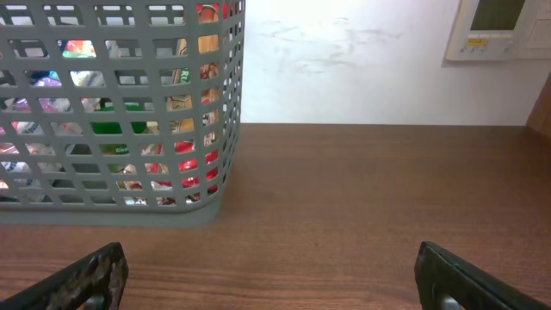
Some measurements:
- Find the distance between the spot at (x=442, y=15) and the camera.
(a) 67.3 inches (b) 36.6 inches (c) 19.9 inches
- (c)
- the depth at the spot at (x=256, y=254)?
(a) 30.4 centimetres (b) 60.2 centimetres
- (a)
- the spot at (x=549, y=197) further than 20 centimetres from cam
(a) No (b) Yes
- (b)
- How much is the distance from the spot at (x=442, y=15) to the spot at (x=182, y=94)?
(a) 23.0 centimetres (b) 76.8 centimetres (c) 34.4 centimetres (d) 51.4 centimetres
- (d)
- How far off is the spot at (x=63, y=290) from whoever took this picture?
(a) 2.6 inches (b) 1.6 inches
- (a)
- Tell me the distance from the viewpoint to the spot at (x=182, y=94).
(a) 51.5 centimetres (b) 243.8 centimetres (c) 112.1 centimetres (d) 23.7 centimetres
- (d)
